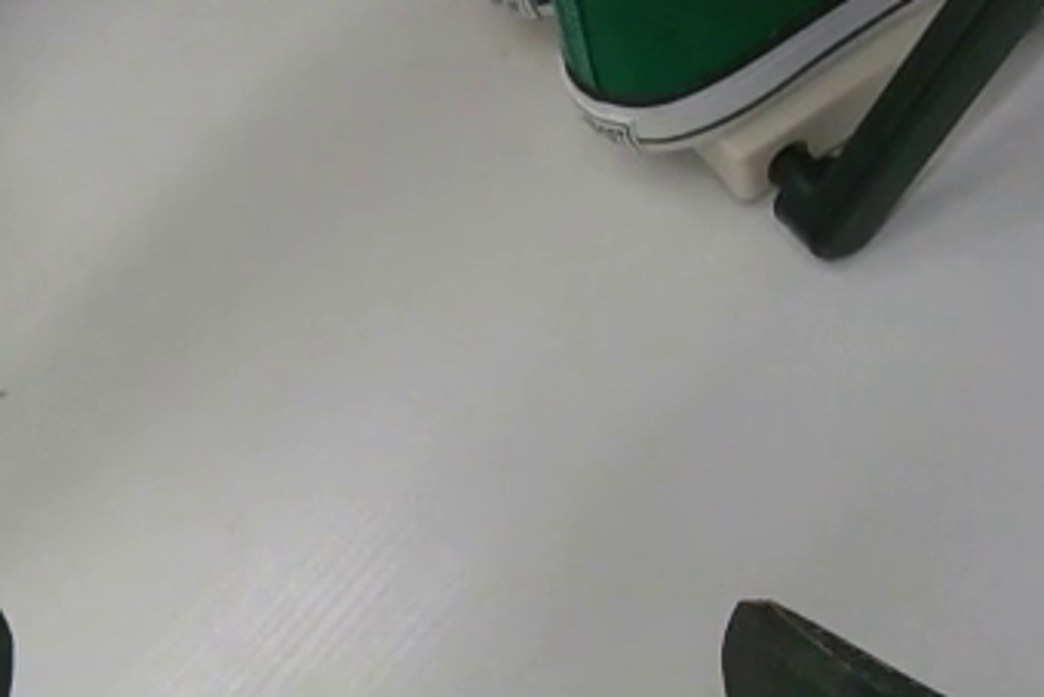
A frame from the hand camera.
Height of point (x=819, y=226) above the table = 0.7 in
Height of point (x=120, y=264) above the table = 0.0 in
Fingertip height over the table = 8.3 in
